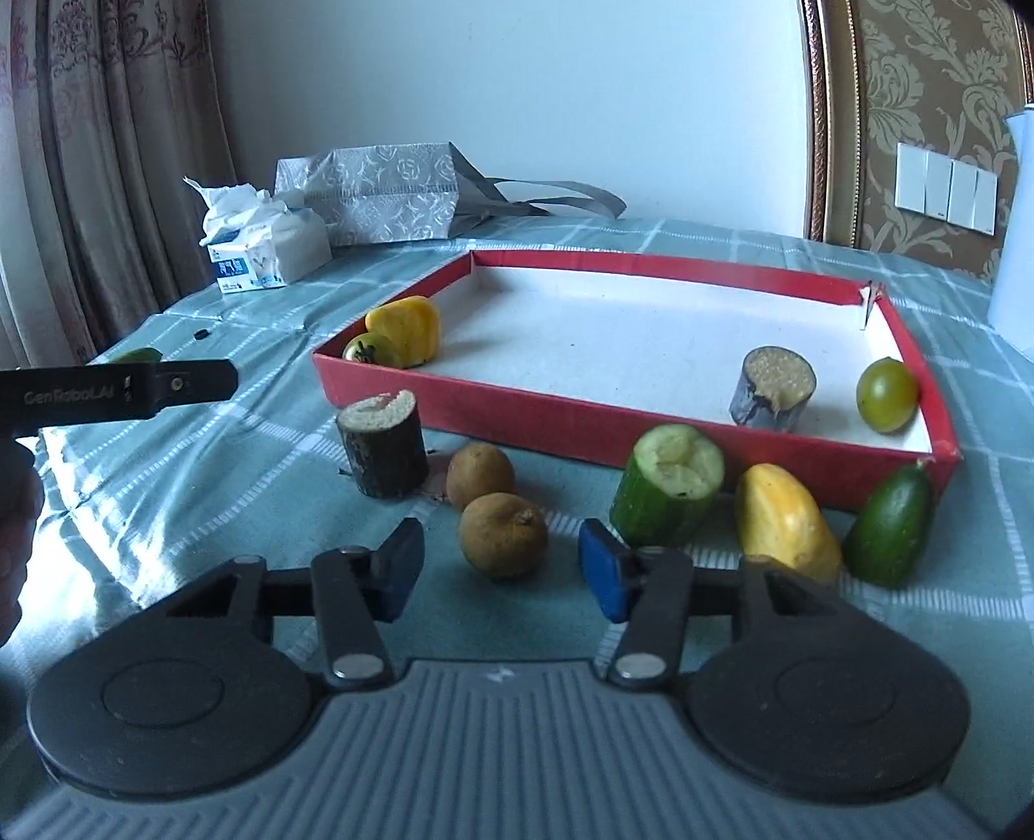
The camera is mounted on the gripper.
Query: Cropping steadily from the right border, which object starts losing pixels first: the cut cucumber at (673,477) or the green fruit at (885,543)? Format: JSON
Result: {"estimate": "the green fruit"}
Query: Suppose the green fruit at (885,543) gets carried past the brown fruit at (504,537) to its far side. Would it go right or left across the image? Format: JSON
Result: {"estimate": "left"}
